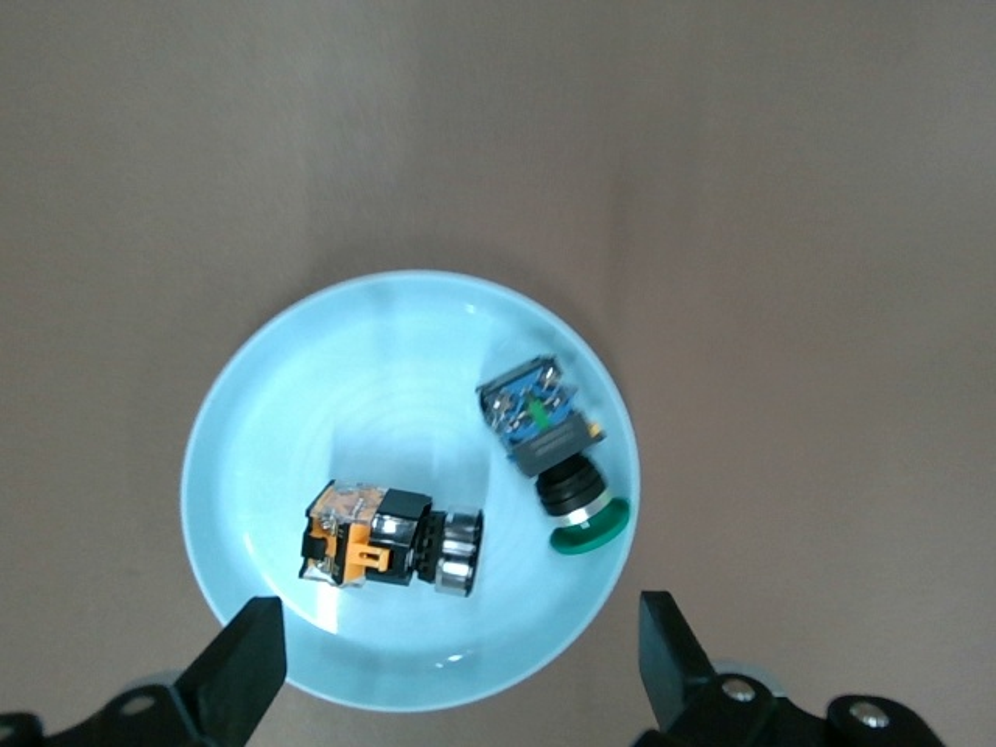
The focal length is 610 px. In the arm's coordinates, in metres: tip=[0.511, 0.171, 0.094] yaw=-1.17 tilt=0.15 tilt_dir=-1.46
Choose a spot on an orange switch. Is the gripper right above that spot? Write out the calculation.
Orange switch: at (389, 537)
Where the gripper would land: (450, 518)
Gap right in the picture ≈ -0.022 m
Gap up in the picture ≈ -0.004 m
Picture right, in the arm's axes = (cos(yaw), sin(yaw)) = (cos(-1.17), sin(-1.17)) = (0.390, -0.921)
Picture up, in the arm's axes = (-sin(yaw), cos(yaw)) = (0.921, 0.390)
Move = gap right × picture right + gap up × picture up = -0.022 × (0.390, -0.921) + (-0.004) × (0.921, 0.390) = (-0.012, 0.019) m
New position = tip + move = (0.511, 0.171) + (-0.012, 0.019) = (0.499, 0.190) m
Length of the move = √((-0.012)² + 0.019²) = 0.022 m
Lined up (within 0.02 m)? 0.022 ≥ 0.02, so no
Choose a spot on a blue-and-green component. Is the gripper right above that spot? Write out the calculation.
Blue-and-green component: at (545, 436)
Where the gripper would land: (450, 518)
Gap right in the picture ≈ 0.039 m
Gap up in the picture ≈ 0.030 m
Picture right, in the arm's axes = (cos(yaw), sin(yaw)) = (cos(-1.17), sin(-1.17)) = (0.390, -0.921)
Picture up, in the arm's axes = (-sin(yaw), cos(yaw)) = (0.921, 0.390)
Move = gap right × picture right + gap up × picture up = 0.039 × (0.390, -0.921) + 0.030 × (0.921, 0.390) = (0.043, -0.024) m
New position = tip + move = (0.511, 0.171) + (0.043, -0.024) = (0.554, 0.147) m
Length of the move = √(0.043² + (-0.024)²) = 0.049 m
Lined up (within 0.02 m)? 0.049 ≥ 0.02, so no
